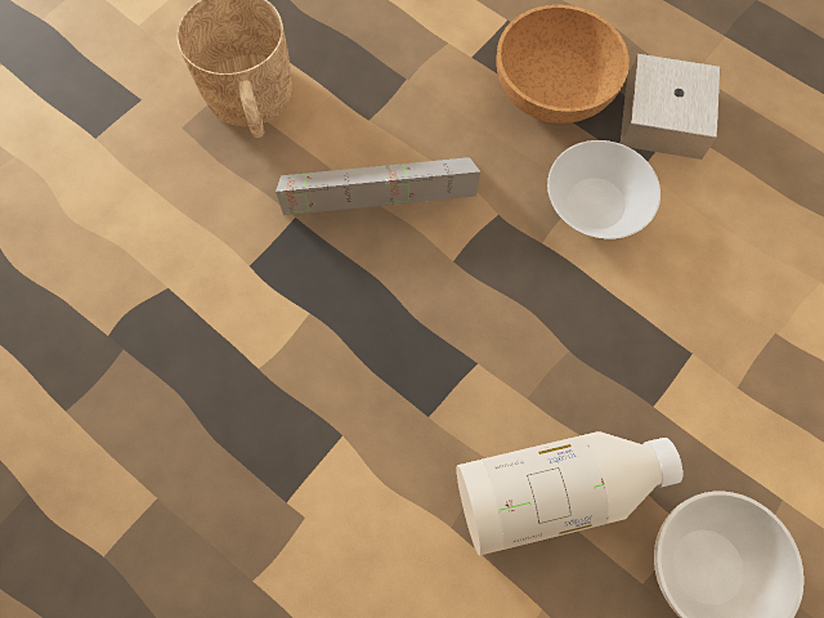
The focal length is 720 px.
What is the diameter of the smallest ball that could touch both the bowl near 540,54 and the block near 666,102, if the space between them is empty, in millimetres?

8

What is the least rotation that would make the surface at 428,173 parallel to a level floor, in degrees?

42

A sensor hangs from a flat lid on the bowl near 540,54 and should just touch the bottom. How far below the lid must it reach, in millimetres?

32

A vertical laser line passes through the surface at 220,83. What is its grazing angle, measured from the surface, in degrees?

1

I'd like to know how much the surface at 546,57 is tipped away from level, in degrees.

0

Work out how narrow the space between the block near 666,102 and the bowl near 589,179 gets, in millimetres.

17

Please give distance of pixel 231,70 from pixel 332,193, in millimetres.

164

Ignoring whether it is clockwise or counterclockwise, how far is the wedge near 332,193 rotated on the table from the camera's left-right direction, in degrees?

7

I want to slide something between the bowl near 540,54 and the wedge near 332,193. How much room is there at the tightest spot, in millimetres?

55

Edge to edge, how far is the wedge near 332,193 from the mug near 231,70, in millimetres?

33

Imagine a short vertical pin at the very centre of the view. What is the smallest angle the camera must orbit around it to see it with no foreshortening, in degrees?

69

